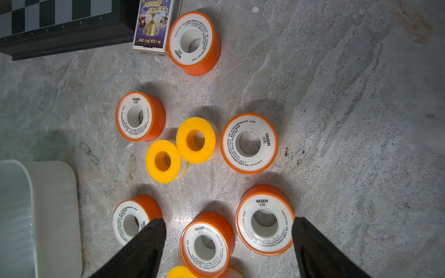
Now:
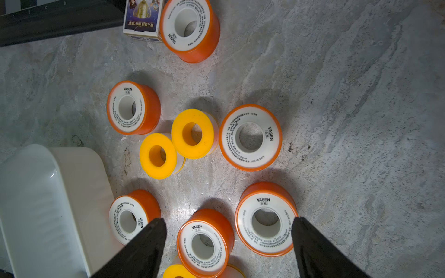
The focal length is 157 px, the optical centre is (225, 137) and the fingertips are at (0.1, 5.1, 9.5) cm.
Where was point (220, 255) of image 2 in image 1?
[221, 256]
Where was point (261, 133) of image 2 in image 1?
[259, 139]
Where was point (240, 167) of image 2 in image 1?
[240, 171]
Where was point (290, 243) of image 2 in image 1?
[287, 242]
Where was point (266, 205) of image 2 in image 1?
[265, 206]
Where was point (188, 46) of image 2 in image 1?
[192, 61]
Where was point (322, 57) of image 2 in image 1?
[313, 70]
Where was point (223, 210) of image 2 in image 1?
[224, 213]
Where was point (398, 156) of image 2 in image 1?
[384, 159]
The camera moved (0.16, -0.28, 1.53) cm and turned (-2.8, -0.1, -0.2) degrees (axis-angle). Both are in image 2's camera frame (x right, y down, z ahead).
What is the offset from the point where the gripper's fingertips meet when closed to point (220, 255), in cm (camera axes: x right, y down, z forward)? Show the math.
In image 1: (221, 256)
Lens distortion: small
Corrected for the turn = (221, 256) rotated by (2.8, 0.1, 0.2) degrees = (221, 244)
Disparity in y = 244 - 255 = -11 px
Pixels from centre = 244 - 137 = 107 px
Depth = (focal length * move down - pixels from centre * move ahead) / disparity = (157 * (-0.28) - 107 * 1.53) / (-11) = (-43.96 - 163.71) / (-11) = -207.67 / (-11) = 18.9 cm
Right of the camera ≈ -0.6 cm
Down from the camera ≈ 13.3 cm
Offset = (right, down, depth) - fingertips = (-0.6, 13.3, 18.9) - (0.1, 5.1, 9.5) = (-0.7, 8.2, 9.4) cm
Between the fingers? no
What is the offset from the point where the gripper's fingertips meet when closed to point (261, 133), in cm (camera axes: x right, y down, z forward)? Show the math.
In image 1: (259, 139)
Lens distortion: small
Corrected for the turn = (259, 139) rotated by (2.8, 0.1, 0.2) degrees = (259, 131)
Disparity in x = 259 - 261 = -2 px, too small to triangulate
Estimated depth ≈ 19.0 cm
Right of the camera = (x - centre x) * depth / focal length = (261 - 225) * 19.0 / 157 = 4.4 cm
Down from the camera = (y - centre y) * depth / focal length = (133 - 137) * 19.0 / 157 = -0.5 cm
Offset = (right, down, depth) - fingertips = (4.4, -0.5, 19.0) - (0.1, 5.1, 9.5) = (4.3, -5.6, 9.5) cm
Between the fingers? no
